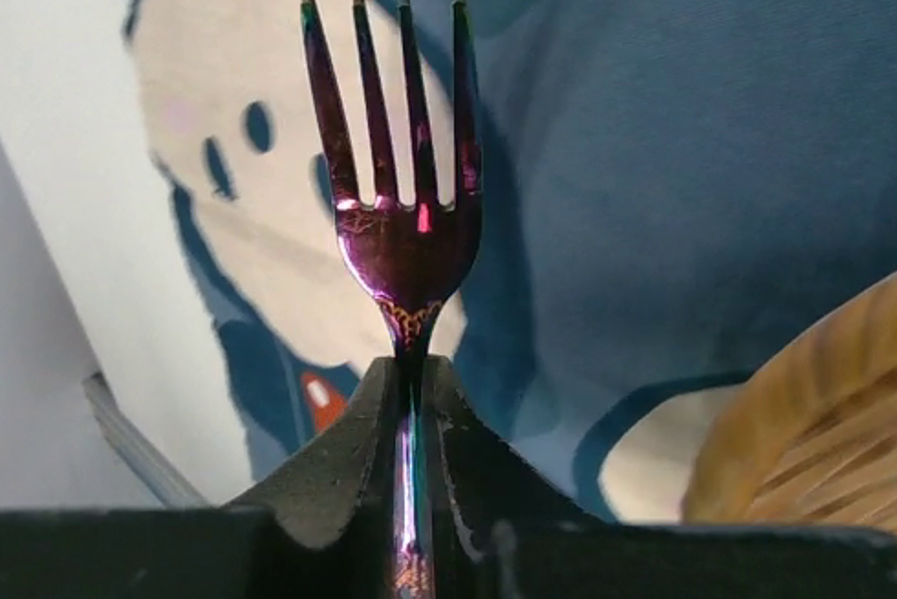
From the fingertips, the distance to the rainbow-tinted fork comes to 3.0 cm.
